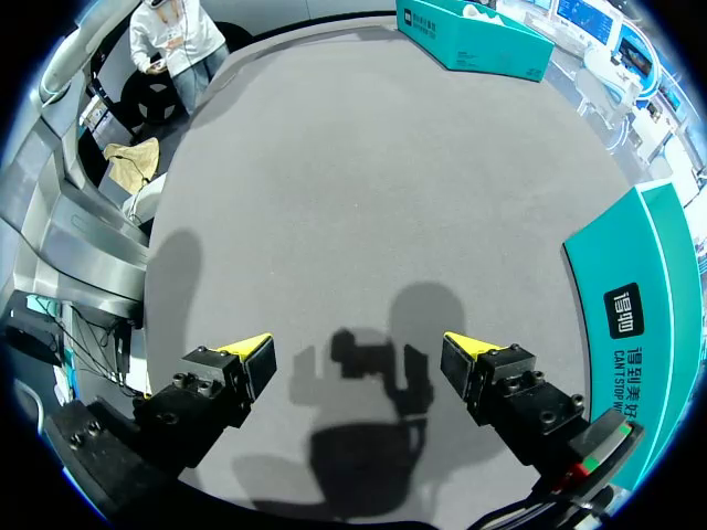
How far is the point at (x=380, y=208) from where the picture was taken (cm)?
25.5 centimeters
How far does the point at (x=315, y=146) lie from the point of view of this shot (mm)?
300 millimeters
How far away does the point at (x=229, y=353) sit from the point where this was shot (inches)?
3.1 inches
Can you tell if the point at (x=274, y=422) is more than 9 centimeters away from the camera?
Yes
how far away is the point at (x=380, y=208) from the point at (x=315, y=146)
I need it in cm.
13.9 centimeters
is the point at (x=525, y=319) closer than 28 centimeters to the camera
Yes
